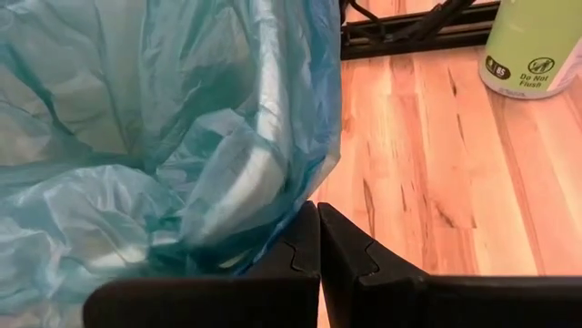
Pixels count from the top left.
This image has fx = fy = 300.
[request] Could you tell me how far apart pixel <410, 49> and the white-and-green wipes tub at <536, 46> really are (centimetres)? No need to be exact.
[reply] about 18 cm
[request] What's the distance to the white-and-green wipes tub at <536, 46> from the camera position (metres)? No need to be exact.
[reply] about 0.32 m
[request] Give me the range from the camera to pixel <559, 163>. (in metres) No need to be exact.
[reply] about 0.33 m
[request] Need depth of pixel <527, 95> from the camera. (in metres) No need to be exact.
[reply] about 0.37 m
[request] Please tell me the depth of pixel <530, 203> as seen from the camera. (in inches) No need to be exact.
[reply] about 12 in
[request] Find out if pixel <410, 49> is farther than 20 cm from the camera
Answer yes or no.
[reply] yes
